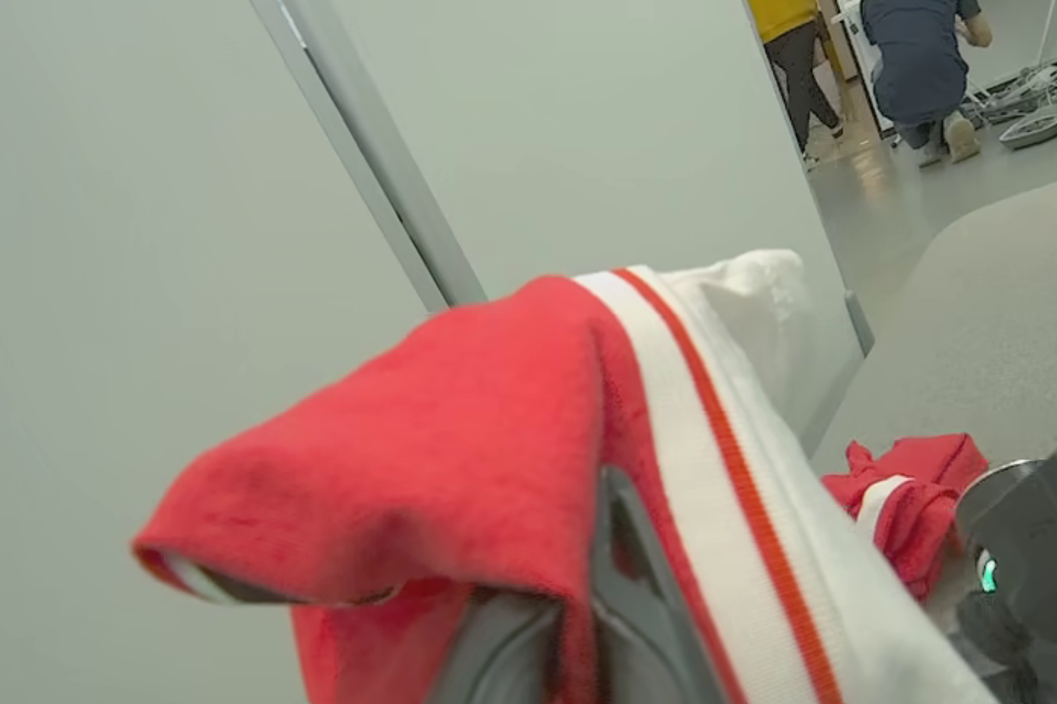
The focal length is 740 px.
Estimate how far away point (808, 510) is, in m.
0.118
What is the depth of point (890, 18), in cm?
322.5
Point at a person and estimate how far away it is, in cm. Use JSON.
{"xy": [915, 17], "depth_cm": 317.7}
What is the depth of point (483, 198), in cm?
80.8
